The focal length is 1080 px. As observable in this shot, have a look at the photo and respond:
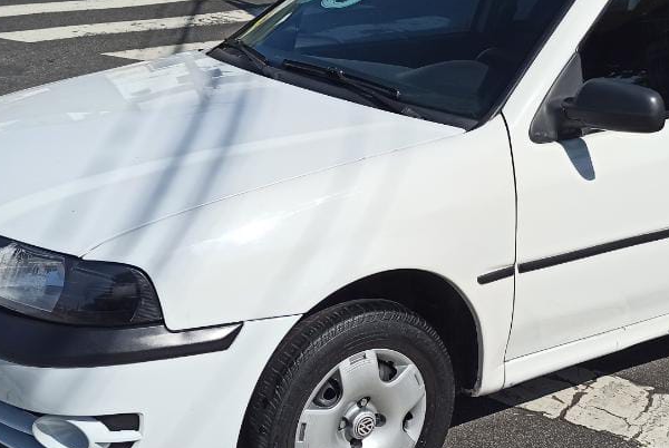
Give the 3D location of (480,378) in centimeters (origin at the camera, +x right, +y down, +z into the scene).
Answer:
(44, 46, 326)

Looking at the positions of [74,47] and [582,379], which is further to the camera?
[74,47]

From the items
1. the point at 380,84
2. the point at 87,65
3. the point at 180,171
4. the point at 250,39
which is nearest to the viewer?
the point at 180,171

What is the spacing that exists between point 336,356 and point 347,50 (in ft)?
4.42

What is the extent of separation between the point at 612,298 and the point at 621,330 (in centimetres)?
17

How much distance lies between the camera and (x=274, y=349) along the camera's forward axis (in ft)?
9.18

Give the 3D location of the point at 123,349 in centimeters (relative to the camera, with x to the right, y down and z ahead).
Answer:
(-51, 30, 266)

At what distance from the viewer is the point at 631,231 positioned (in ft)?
11.1

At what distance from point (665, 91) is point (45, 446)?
2228mm

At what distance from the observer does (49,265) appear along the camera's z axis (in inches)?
108

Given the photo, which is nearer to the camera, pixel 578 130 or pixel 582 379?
pixel 578 130

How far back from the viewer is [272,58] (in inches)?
154

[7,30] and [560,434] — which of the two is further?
[7,30]

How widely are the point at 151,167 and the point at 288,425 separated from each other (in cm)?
78

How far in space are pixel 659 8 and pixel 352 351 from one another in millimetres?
1695

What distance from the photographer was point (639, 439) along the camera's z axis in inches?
143

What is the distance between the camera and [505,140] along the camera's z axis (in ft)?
10.2

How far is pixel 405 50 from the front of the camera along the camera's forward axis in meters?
3.74

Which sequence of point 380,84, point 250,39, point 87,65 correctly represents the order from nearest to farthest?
1. point 380,84
2. point 250,39
3. point 87,65

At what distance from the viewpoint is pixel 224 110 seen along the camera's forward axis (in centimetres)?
337

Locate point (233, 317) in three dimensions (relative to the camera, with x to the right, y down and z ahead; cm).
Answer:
(-25, 23, 272)

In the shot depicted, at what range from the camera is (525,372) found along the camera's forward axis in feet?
11.0

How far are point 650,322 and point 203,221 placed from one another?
1.70 m
